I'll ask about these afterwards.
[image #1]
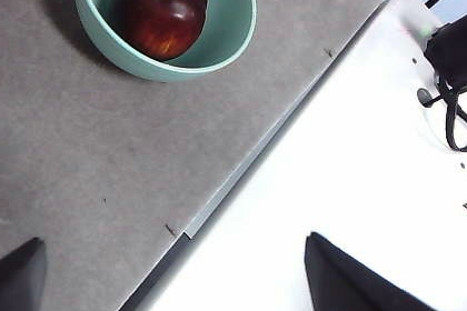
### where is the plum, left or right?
left

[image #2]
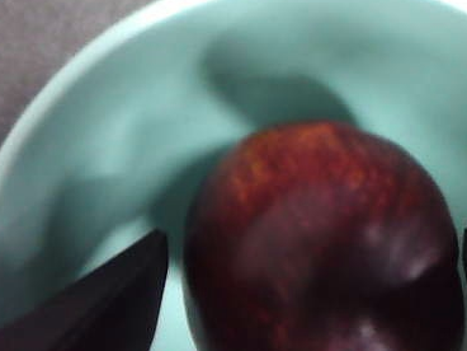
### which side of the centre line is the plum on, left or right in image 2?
right

